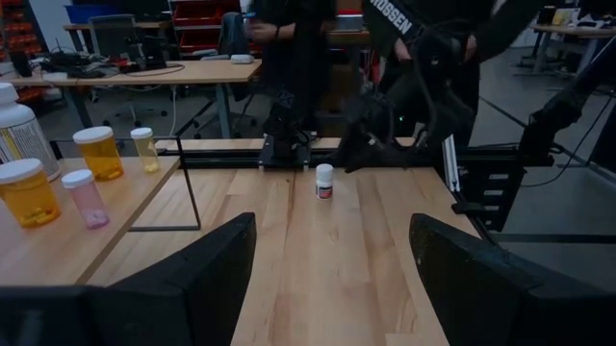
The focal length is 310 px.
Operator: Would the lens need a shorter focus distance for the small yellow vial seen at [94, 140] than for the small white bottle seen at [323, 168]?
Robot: Yes.
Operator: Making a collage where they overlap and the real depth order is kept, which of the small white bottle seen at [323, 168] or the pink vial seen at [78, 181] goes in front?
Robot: The pink vial.
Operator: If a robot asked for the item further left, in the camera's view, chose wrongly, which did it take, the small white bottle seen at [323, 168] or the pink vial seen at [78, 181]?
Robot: The small white bottle.
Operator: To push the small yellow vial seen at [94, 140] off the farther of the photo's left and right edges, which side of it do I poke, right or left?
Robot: Left.
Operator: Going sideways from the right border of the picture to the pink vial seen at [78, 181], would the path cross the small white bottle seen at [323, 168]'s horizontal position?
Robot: Yes.
